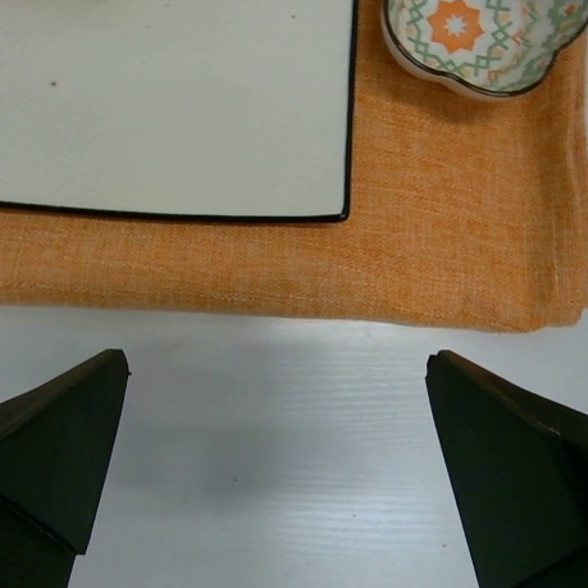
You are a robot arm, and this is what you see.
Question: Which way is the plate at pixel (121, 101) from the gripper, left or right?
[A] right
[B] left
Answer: [B] left

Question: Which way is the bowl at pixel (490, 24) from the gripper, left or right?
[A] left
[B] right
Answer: [B] right

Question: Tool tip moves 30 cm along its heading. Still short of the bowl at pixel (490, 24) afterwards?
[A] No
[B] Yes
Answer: [A] No

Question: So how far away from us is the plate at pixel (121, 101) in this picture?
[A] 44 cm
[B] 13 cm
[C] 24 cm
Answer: [C] 24 cm

